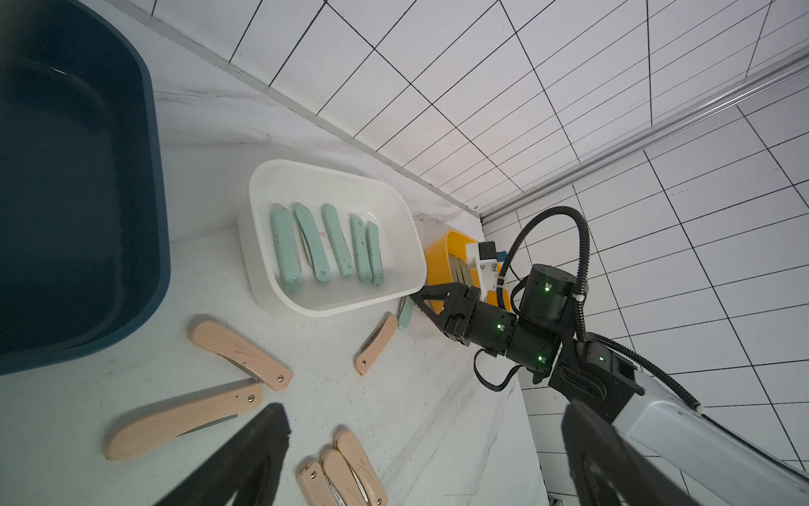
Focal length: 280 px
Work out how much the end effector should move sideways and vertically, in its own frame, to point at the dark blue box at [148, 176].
0.204 m left, 0.041 m up.
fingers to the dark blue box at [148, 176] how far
About 0.259 m.
